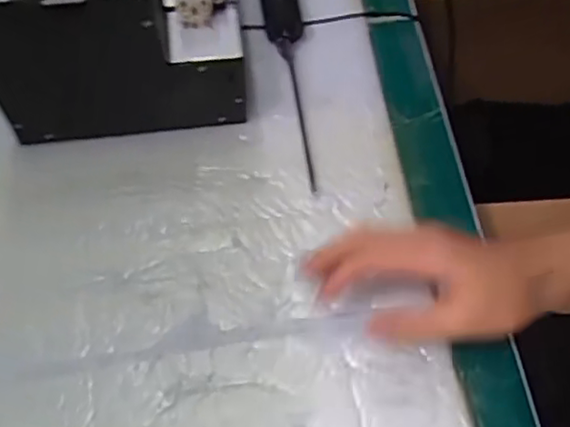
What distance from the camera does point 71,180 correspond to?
1.588 ft

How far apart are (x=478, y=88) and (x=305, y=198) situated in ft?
2.672

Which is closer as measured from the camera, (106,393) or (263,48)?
(106,393)

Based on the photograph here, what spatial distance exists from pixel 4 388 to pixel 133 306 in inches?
3.77

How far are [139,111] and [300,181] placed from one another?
13.4cm

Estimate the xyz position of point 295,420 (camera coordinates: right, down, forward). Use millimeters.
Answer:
(6, 132, 400)

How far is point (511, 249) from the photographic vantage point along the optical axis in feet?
1.256

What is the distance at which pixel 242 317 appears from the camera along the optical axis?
0.435 m

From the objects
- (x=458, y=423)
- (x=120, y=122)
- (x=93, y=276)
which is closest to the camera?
(x=458, y=423)

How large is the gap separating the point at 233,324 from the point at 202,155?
142 mm

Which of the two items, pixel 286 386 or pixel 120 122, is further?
pixel 120 122

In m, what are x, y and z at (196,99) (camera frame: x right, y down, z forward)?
(-0.067, -0.086, 0.482)

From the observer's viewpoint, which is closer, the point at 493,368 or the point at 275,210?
the point at 493,368

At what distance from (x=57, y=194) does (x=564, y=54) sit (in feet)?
3.284

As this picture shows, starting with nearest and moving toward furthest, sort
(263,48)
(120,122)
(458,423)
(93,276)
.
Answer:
(458,423)
(93,276)
(120,122)
(263,48)

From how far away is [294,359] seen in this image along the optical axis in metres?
0.420

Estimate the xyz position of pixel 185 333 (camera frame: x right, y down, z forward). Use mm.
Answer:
(-67, 82, 428)

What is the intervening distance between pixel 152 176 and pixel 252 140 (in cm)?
8.3

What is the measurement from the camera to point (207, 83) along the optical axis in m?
0.468

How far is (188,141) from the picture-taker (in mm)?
507

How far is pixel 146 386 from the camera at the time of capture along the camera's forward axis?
41.1 centimetres

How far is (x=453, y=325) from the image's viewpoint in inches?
14.80

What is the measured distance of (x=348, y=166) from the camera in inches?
19.40
